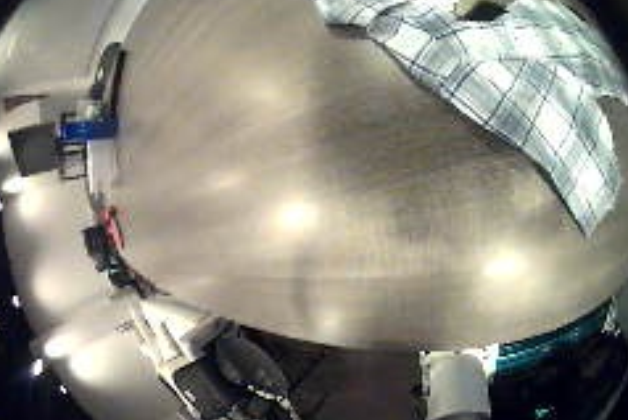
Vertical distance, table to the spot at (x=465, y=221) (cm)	0
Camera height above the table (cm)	18
